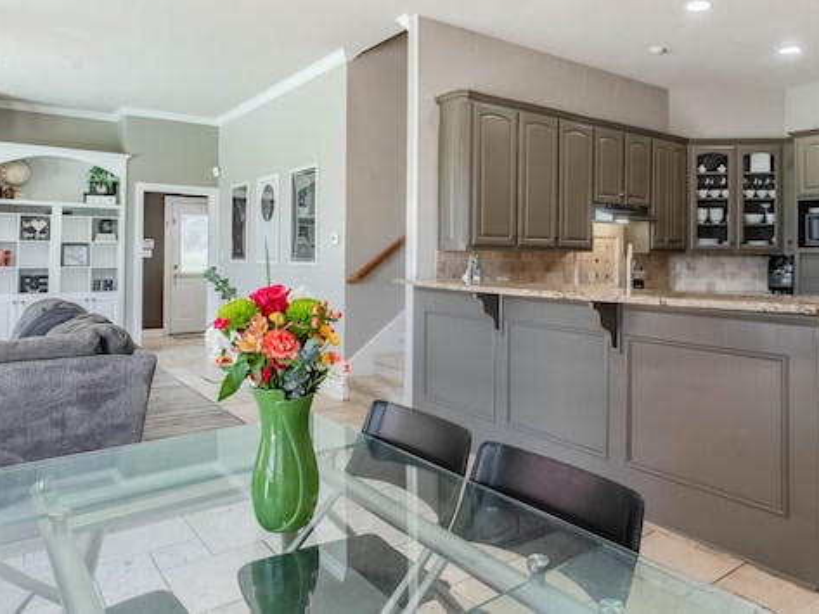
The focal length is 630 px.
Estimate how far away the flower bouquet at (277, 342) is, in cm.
140.3
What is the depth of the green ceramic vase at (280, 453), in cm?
144.4
